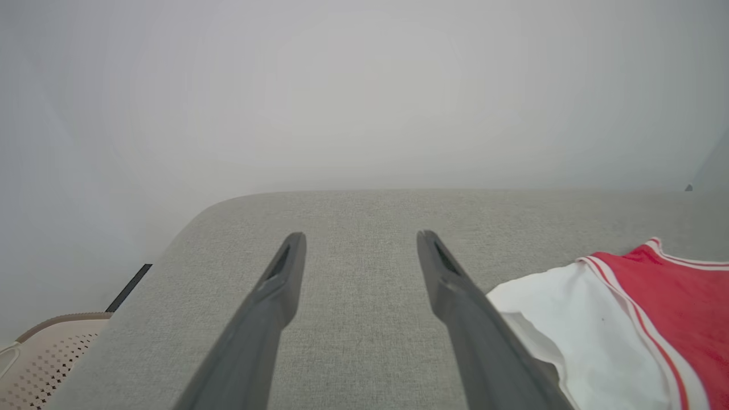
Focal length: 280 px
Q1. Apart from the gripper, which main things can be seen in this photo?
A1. Red and white cloth, grey surface, beige perforated container, pale wall

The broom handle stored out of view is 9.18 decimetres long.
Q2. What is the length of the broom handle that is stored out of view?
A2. The broom handle is 9.18 decimetres long.

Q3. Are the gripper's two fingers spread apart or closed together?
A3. Spread apart

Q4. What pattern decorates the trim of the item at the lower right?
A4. Stripes

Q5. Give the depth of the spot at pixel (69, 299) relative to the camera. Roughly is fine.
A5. Close to 56cm.

